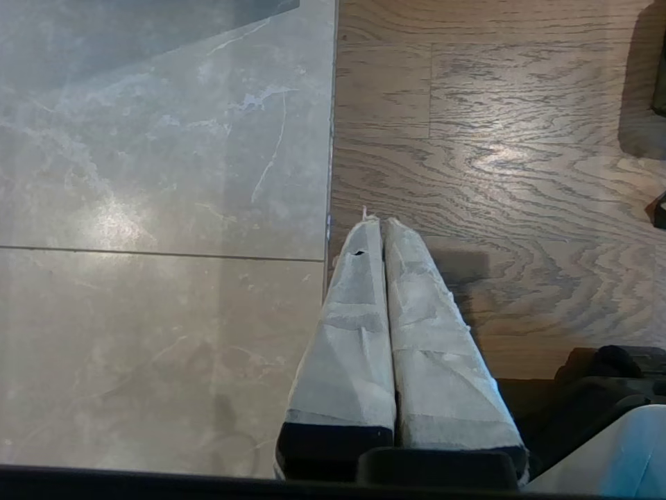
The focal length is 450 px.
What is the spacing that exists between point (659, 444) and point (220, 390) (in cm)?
48.5

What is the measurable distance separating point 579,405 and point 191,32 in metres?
0.64

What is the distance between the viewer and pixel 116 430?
24.09 inches

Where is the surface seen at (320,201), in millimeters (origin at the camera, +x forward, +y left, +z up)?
(602, 13, 65)

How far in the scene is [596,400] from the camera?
36.8 cm

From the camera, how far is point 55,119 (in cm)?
62.2

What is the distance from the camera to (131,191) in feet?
2.01

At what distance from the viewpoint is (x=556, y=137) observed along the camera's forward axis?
1.922 feet

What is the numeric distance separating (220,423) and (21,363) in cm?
29.9

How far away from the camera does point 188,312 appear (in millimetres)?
605

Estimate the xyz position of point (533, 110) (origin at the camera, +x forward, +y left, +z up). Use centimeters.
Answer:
(58.8, -27.1, 18.7)

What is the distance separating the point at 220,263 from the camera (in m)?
0.60

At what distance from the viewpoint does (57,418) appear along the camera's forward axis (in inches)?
24.49

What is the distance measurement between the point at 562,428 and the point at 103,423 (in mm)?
575

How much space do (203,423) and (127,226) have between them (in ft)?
0.95

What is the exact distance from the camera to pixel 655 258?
0.58 metres

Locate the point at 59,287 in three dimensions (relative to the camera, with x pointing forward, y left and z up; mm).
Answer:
(619, 377, -53)

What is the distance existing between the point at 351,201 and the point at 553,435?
0.36 meters
